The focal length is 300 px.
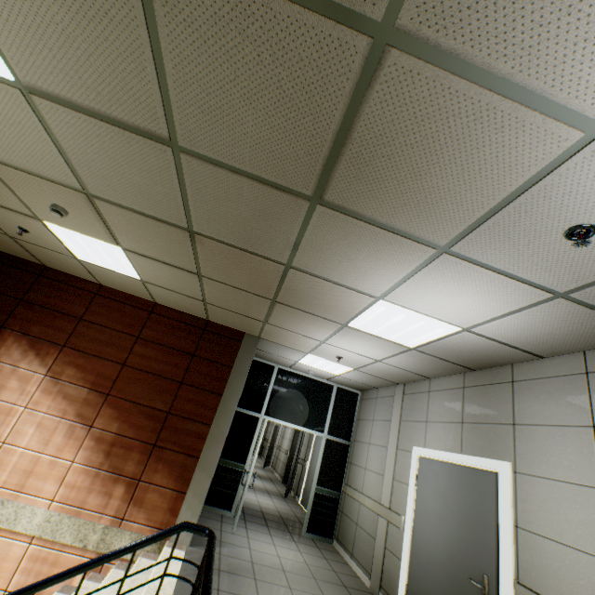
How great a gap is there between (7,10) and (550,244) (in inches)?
128

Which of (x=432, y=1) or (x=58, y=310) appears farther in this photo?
(x=58, y=310)

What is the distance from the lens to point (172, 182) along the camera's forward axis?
7.63 ft

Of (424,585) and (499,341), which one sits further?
(424,585)

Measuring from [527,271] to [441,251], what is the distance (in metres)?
0.61

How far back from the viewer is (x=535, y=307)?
8.16 feet

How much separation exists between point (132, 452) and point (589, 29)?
6067 millimetres

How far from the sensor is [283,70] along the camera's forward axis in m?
1.39

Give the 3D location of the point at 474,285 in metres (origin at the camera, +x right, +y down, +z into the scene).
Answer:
(1.46, -0.10, 2.45)

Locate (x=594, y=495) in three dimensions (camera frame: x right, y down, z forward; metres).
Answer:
(2.47, 1.64, 2.47)

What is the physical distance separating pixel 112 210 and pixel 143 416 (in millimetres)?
3432

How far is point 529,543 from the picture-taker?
2.82 meters

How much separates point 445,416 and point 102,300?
19.8 feet

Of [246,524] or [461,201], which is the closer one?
[461,201]

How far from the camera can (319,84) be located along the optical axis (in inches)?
55.1

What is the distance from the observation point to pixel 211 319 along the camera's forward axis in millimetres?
5492

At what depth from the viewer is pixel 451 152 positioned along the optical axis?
1.52 meters

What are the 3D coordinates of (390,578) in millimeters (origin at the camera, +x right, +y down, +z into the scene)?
(1389, 4180, 4422)

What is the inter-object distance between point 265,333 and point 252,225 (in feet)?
10.1

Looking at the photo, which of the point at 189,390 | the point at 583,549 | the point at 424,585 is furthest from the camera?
the point at 189,390

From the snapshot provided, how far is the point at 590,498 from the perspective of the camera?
2.49 meters

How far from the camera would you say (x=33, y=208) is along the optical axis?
340 cm

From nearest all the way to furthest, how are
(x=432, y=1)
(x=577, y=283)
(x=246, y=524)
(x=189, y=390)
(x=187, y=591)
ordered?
(x=432, y=1) < (x=577, y=283) < (x=187, y=591) < (x=189, y=390) < (x=246, y=524)
